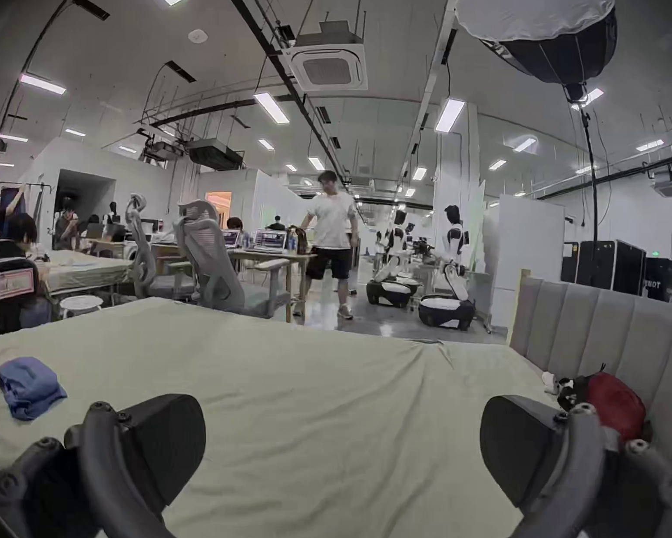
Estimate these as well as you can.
1. i need the depth for the point at (480, 398)
Tell me briefly.
Depth: 56.2 cm.
2. What's the distance to the point at (195, 85) from the camera position? Tell me briefly.
Roughly 487.0 cm from the viewpoint.
3. What is the true 3D distance from the point at (280, 413) to the point at (480, 398)? Tell me briefly.
About 54.5 cm.
4. I want to know how far the point at (280, 413) is from the camera. Tell me briefly.
Around 48.3 cm.
5. What distance is there between the point at (207, 310) and the point at (241, 200)? Tell me briefly.
Roughly 659.6 cm in a straight line.
